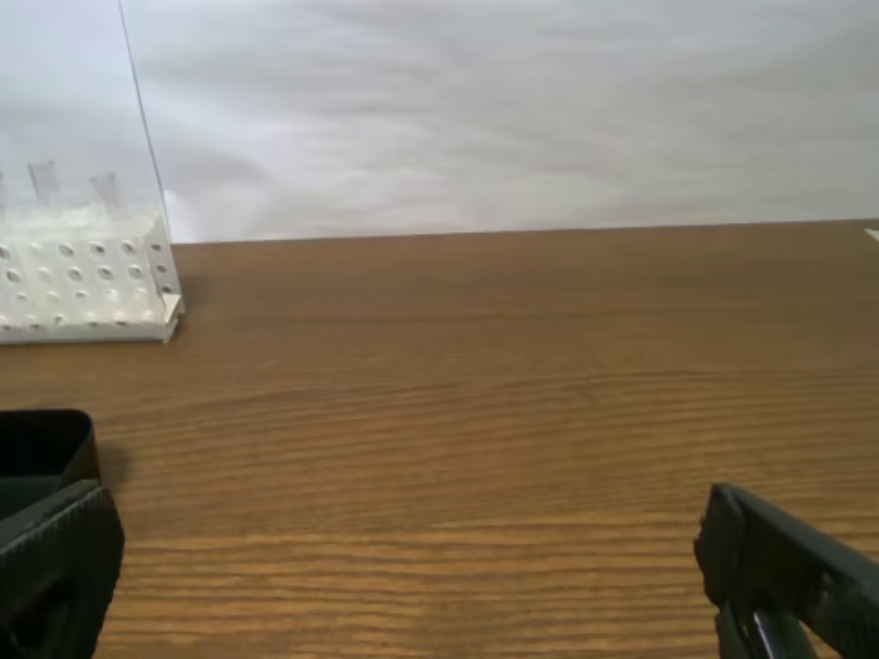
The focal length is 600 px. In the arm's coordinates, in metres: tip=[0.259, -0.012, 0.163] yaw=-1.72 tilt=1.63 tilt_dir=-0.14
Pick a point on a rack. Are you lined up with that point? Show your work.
Rack: at (43, 275)
Going straight down, the gripper lands: below the image
Error right in the image ≈ -0.290 m
Error up in the image ≈ 0.303 m
Image right, in the arm's axes = (cos(yaw), sin(yaw)) = (cos(-1.72), sin(-1.72)) = (-0.149, -0.989)
Image up, in the arm's axes = (-sin(yaw), cos(yaw)) = (0.989, -0.149)
Move = error right * image right + error up * image up = -0.290 * (-0.149, -0.989) + 0.303 * (0.989, -0.149) = (0.343, 0.242) m
Goal = tip + move = (0.259, -0.012) + (0.343, 0.242) = (0.602, 0.230) m
Length of the move = sqrt(0.343^2 + 0.242^2) = 0.420 m
Lined up (within 0.02 m)? 0.420 >= 0.02, so no
